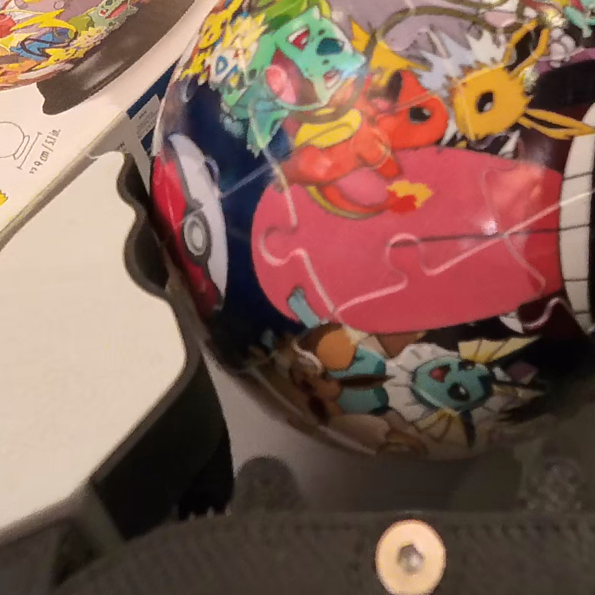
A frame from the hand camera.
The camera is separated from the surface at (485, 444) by 10.8cm.
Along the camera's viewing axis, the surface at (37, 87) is 19.2cm out.
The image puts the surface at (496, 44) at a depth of 7.7cm.
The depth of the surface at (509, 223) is 8.1cm.
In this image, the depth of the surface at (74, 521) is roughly 6.9cm.
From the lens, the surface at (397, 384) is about 9.6cm away.
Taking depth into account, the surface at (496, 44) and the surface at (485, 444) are 7.4cm apart.
